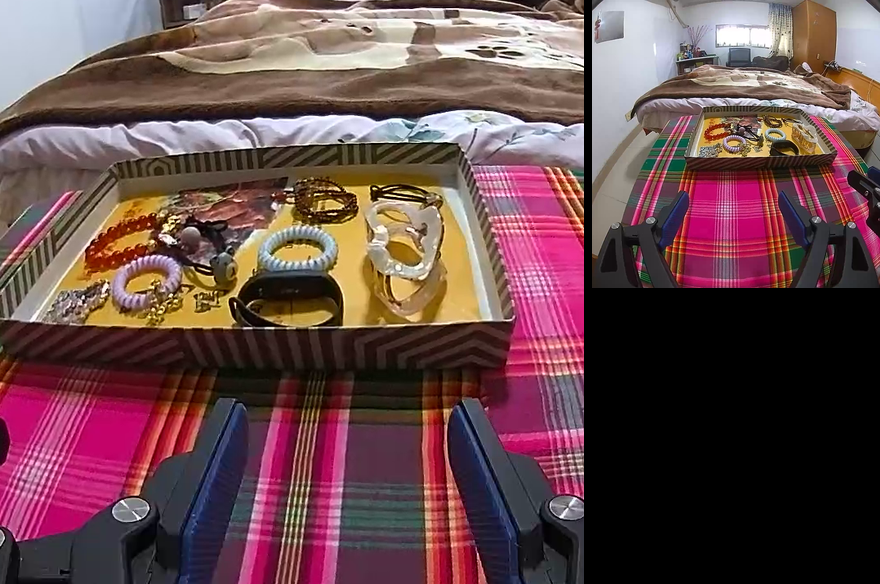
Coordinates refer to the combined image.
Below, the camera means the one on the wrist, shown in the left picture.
> Next: the spot at pixel (x=522, y=333) or the spot at pixel (x=258, y=52), which is closer to the camera? Reply in plain English.
The spot at pixel (x=522, y=333) is closest.
> What depth would a depth sensor at the camera report for the spot at pixel (x=310, y=85) in inches? Reply in plain English.
Approximately 33.1 inches.
> For this image, determine the depth of the spot at pixel (x=461, y=86). I need it in inches. Reply in plain English.
About 32.0 inches.
> Roughly how far is the spot at pixel (x=522, y=333) from the spot at pixel (x=384, y=182) in the actual scene in inches? Reply in plain English.
7.8 inches or so.
